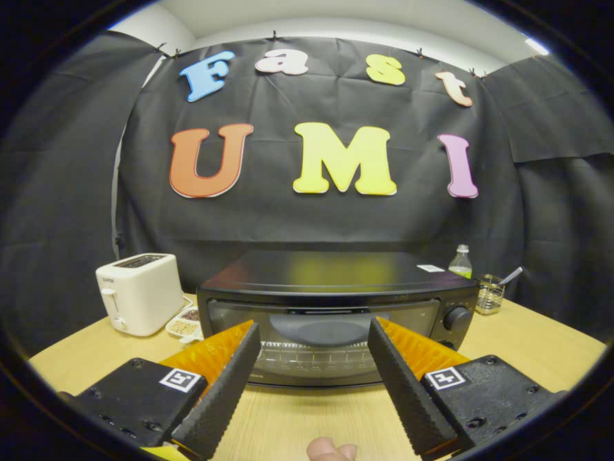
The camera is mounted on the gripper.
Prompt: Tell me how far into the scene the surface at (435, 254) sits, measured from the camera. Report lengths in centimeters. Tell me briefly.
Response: About 69.9 cm from the camera.

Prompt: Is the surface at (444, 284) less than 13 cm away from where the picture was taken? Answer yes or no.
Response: No.

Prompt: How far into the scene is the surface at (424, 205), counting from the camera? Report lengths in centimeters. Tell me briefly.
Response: Around 69.6 cm.

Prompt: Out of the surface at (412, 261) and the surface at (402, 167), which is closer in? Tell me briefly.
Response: The surface at (412, 261) is closer.

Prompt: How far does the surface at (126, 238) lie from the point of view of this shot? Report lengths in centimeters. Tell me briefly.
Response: Somewhere near 66.0 cm.

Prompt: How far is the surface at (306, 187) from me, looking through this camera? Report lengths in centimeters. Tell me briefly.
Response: It's 69.6 cm away.

